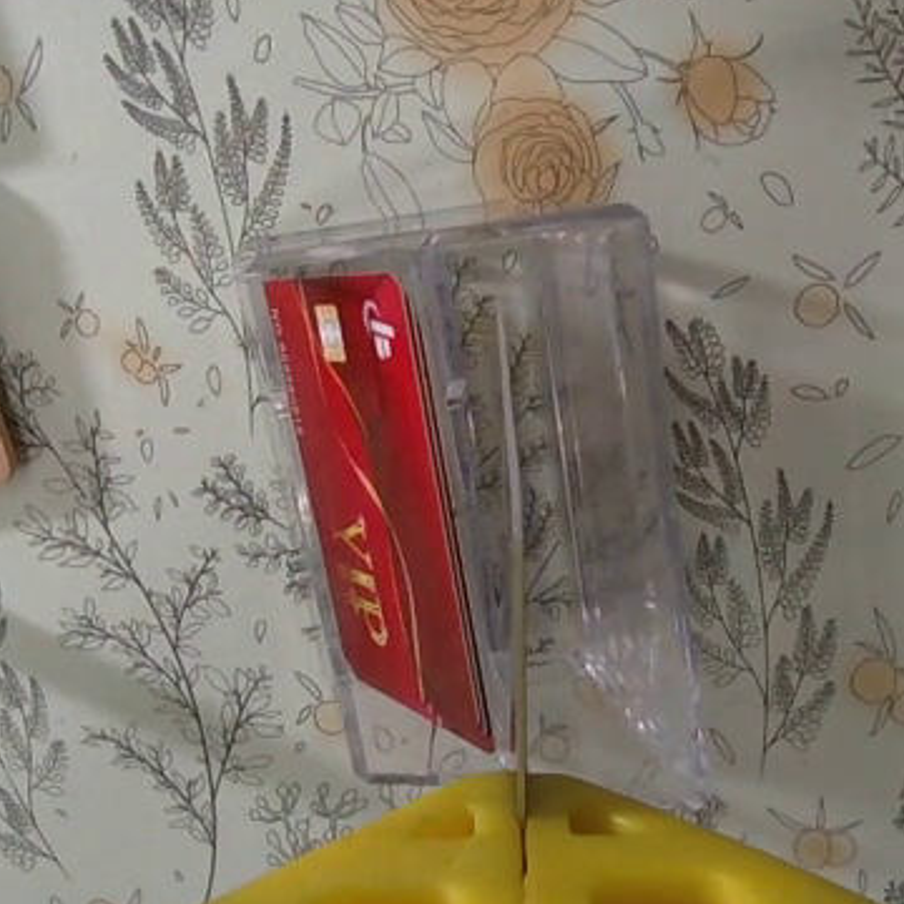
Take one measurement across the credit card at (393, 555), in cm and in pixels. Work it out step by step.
True size ~ 8.9 cm
Endpoints: (336, 277), (427, 717)
Size in pixels = sqrt((427 - 336)**2 + (717 - 277)**2) = 449 px
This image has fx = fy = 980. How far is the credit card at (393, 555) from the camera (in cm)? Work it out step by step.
Depth = focal length * true size / size in pixels = 980 * 8.9 / 449 = 19.4 cm
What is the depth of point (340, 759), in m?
0.243
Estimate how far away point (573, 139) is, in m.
0.200
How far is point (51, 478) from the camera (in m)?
0.227
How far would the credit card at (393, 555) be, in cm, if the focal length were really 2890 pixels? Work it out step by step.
Depth = focal length * true size / size in pixels = 2890 * 8.9 / 449 = 57.3 cm
